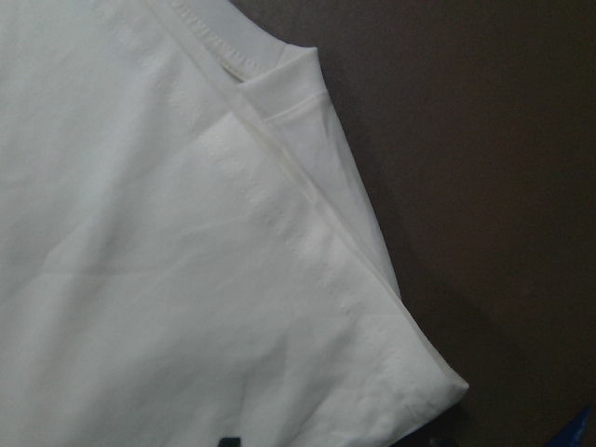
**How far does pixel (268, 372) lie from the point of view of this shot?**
0.183 m.

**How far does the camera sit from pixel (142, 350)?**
0.184 m.

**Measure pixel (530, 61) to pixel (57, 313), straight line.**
0.248 m.

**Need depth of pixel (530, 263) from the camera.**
0.195 m.

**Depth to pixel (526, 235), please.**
0.197 m.

